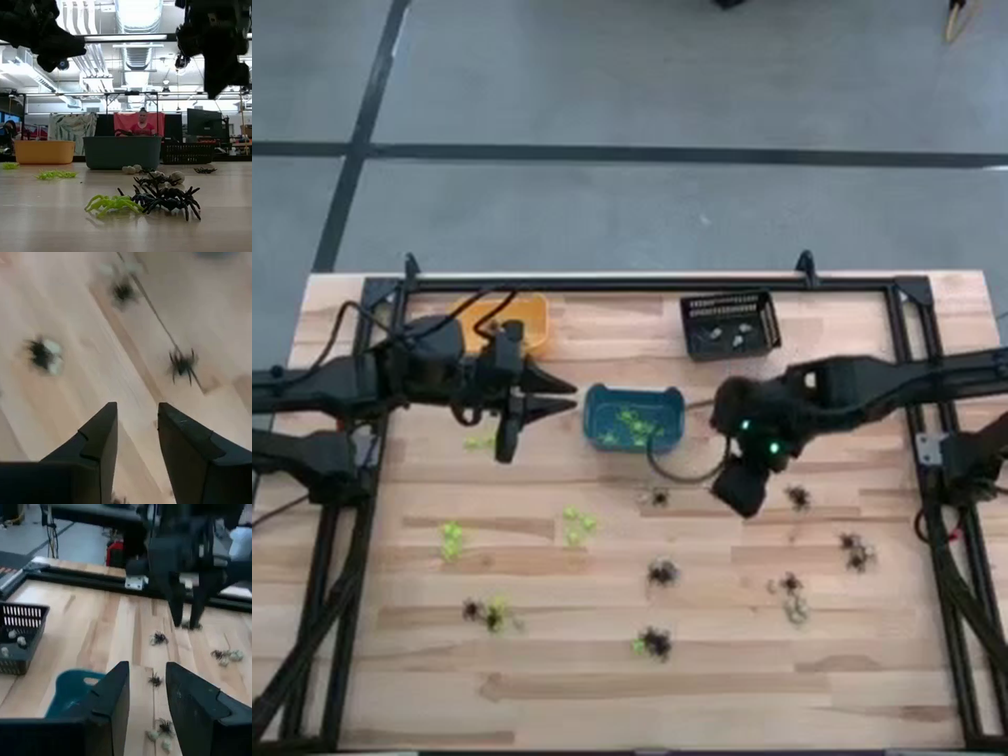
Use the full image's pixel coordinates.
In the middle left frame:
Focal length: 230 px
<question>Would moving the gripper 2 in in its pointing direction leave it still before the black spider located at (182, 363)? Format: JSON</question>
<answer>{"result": true}</answer>
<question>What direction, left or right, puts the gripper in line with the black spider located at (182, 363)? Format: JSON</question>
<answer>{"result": "right"}</answer>
